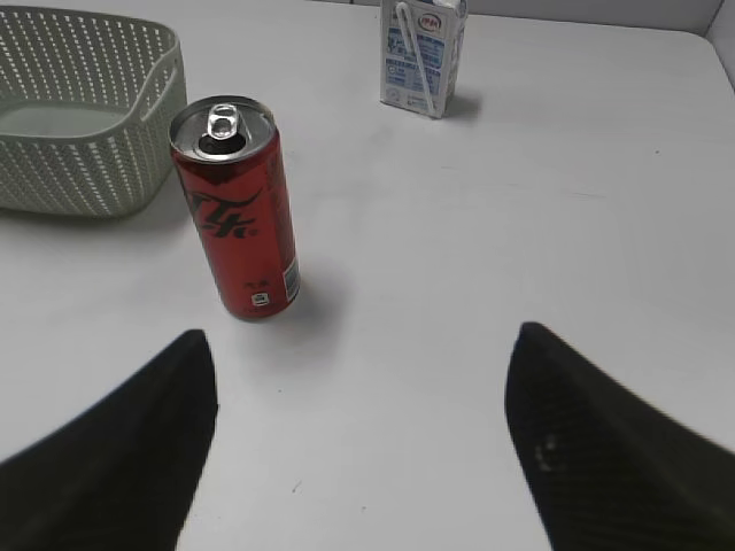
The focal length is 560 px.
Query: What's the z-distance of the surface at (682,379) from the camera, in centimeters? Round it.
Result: 34cm
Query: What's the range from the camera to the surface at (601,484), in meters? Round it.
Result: 0.08m
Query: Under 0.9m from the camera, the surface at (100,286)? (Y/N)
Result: Y
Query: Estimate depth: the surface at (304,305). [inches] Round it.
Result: 15in
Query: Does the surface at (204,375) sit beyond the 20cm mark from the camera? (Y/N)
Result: N
